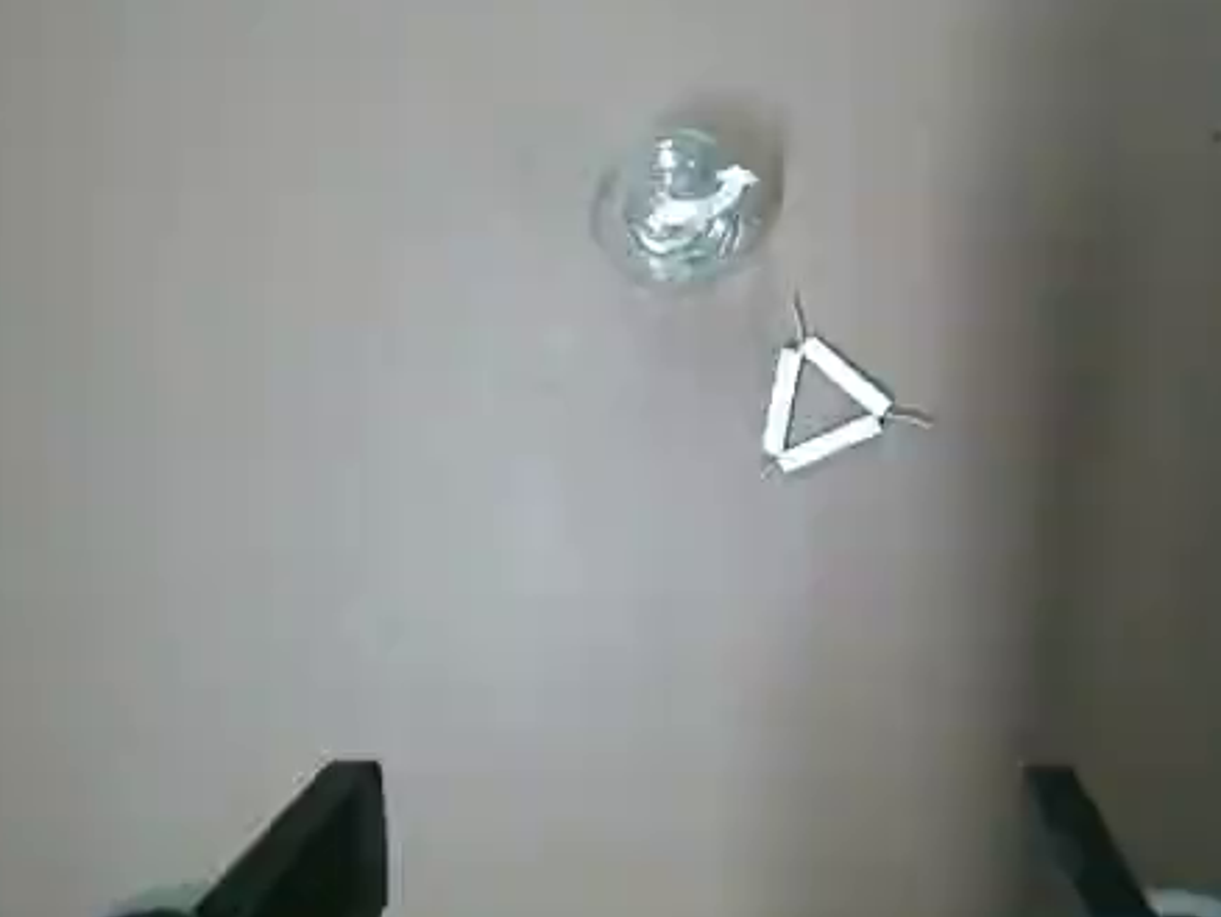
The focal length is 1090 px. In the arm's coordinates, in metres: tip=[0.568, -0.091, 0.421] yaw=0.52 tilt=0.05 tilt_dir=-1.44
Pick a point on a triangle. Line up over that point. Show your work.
Triangle: pixel (790, 402)
Spot straight below the gripper: (778, 389)
Error right in the image ≈ 0.005 m
Error up in the image ≈ -0.007 m
Image right, in the arm's axes = (cos(yaw), sin(yaw)) = (cos(0.52), sin(0.52)) = (0.868, 0.497)
Image up, in the arm's axes = (-sin(yaw), cos(yaw)) = (-0.497, 0.868)
Move = error right * image right + error up * image up = 0.005 * (0.868, 0.497) + (-0.007) * (-0.497, 0.868) = (0.008, -0.004) m
New position = tip + move = (0.568, -0.091) + (0.008, -0.004) = (0.576, -0.095) m
Length of the move = sqrt(0.008^2 + (-0.004)^2) = 0.009 m
Lined up before the move (within 0.02 m)? 0.009 < 0.02, so yes
